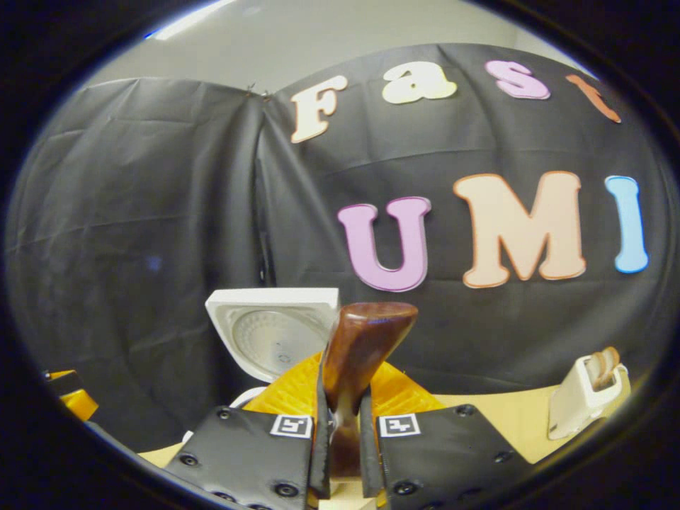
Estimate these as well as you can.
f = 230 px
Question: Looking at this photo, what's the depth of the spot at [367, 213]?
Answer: 65.7 centimetres

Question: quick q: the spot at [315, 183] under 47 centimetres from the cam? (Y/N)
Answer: N

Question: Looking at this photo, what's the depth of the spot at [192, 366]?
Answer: 67.1 centimetres

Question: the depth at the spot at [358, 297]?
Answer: 70.0 centimetres

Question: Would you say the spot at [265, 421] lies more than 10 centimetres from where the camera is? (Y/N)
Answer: N

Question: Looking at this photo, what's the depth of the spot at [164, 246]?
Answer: 65.8 centimetres

